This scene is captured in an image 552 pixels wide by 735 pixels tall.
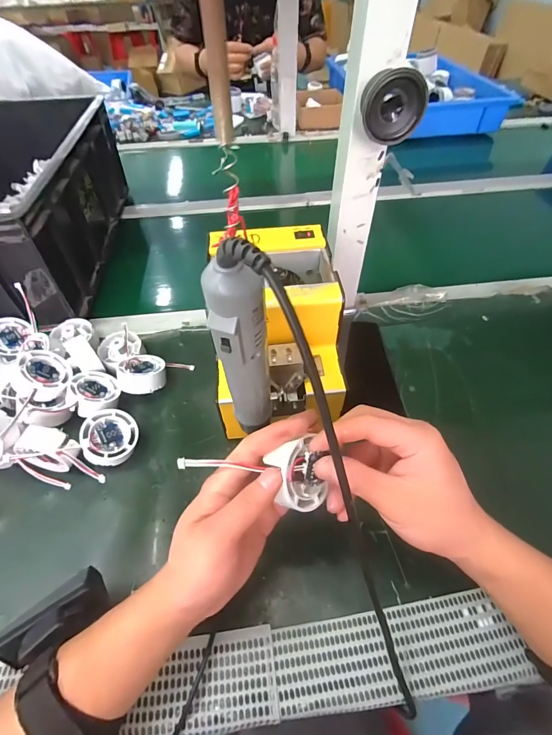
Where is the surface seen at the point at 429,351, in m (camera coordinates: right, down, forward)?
(0.202, -0.022, 0.482)

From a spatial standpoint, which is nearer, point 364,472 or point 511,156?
point 364,472

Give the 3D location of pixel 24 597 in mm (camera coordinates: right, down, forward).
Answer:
(-213, 195, 310)

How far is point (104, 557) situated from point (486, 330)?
0.51 m

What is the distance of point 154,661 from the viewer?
0.24 m

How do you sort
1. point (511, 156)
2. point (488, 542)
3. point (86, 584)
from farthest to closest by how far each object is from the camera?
point (511, 156), point (86, 584), point (488, 542)

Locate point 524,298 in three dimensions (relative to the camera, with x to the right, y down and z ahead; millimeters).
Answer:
(347, -96, 511)

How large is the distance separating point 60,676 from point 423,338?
485 mm

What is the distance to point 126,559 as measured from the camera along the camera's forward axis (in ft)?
1.05

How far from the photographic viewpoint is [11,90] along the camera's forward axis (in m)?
0.81

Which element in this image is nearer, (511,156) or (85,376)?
(85,376)

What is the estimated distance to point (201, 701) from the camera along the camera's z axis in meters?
0.26

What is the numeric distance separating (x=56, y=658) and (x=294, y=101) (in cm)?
110.7

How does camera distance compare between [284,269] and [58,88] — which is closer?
[284,269]

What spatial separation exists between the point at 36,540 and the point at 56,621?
11.4 cm

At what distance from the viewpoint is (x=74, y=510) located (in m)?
0.35

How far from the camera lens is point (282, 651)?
28.3cm

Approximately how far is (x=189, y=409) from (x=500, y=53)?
256.7 centimetres

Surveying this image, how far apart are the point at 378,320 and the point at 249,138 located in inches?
29.36

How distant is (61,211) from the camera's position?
0.49 meters

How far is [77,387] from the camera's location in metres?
0.41

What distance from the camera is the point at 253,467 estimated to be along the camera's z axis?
25.1 cm

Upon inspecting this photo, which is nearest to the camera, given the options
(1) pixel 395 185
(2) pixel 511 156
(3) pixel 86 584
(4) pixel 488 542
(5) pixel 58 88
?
(4) pixel 488 542
